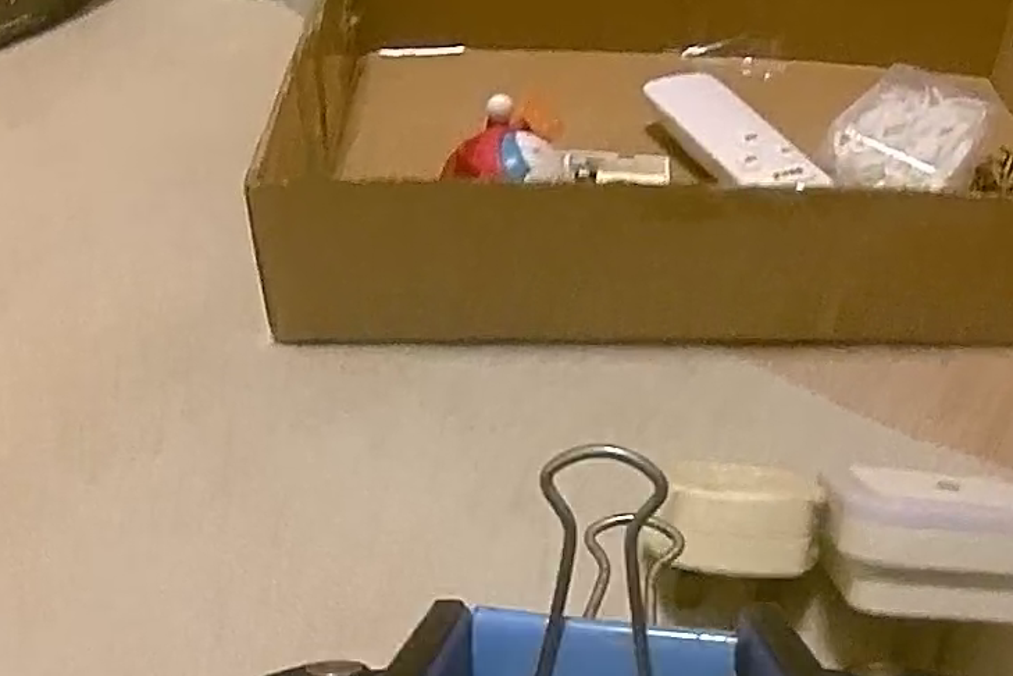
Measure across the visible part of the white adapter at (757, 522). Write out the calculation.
Actual size ≈ 3.7 cm
Edge pixels: (664, 516), (819, 527)
Size in pixels = √((819 - 664)² + (527 - 516)²) = 155 px
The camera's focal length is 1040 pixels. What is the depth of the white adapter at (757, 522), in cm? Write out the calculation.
Depth = focal length × actual size / size in pixels = 1040 × 3.7 / 155 = 24.8 cm
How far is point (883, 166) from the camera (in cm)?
39.5
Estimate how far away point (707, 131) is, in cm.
40.7
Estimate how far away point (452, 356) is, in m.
0.33
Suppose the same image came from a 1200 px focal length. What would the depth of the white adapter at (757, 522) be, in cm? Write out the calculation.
Depth = focal length × actual size / size in pixels = 1200 × 3.7 / 155 = 28.6 cm
